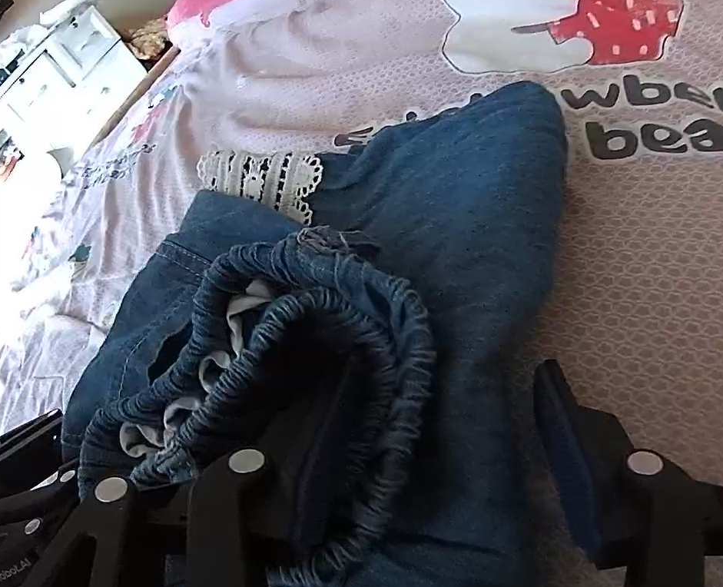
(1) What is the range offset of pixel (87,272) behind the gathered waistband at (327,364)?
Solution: 28 cm
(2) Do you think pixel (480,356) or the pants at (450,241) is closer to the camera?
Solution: pixel (480,356)
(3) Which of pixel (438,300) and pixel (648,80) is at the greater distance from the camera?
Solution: pixel (648,80)
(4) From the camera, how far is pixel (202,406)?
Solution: 10 cm
